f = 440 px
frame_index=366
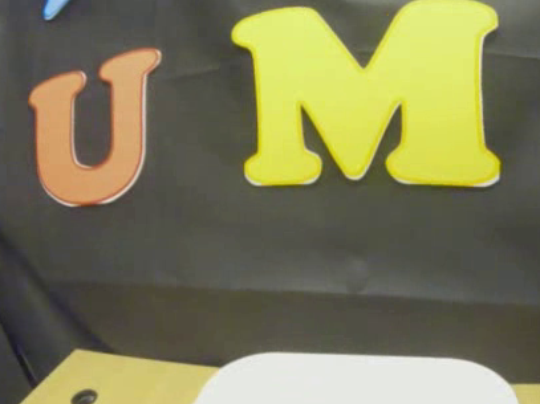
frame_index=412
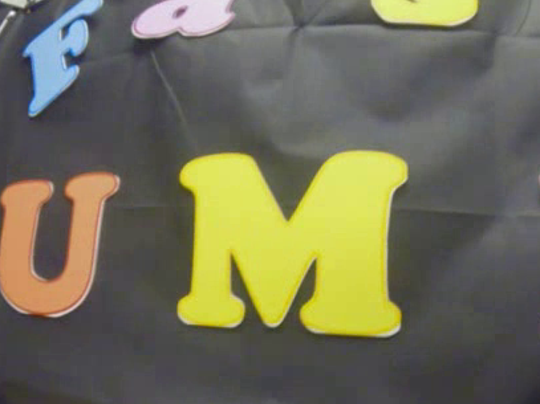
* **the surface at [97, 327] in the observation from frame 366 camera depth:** 79.2 cm
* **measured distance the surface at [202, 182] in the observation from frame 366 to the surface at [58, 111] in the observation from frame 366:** 37.0 cm
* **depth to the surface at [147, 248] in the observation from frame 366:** 69.5 cm
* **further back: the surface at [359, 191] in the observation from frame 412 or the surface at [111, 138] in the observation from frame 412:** the surface at [111, 138] in the observation from frame 412
